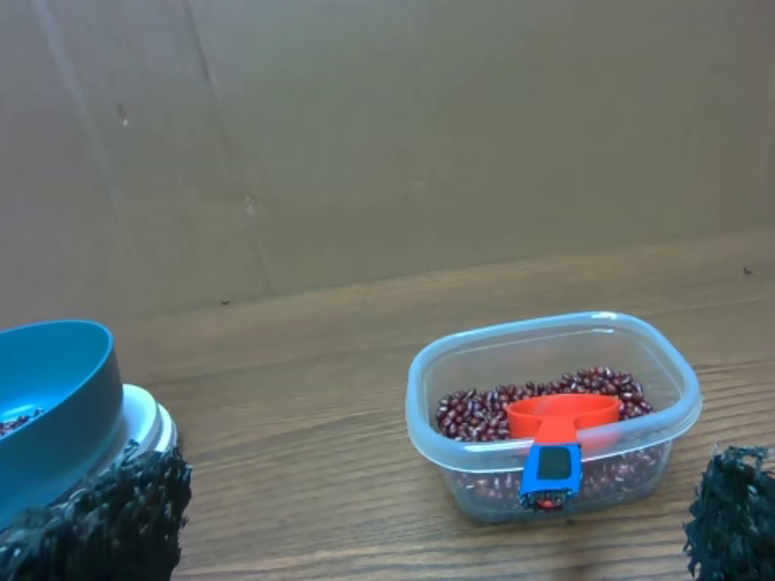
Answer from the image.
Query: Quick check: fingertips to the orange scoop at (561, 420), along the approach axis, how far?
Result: Approximately 5.8 in.
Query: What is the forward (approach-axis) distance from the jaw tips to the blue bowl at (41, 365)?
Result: Roughly 10.2 in.
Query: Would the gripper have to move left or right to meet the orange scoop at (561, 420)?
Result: Right!
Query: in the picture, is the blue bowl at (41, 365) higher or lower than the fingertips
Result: Higher.
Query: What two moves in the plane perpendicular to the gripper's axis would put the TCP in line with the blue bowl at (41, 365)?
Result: Left by 12.2 in, then down by 5.7 in.
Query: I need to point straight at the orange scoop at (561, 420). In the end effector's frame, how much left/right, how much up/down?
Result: Right by 2.3 in, then down by 4.1 in.
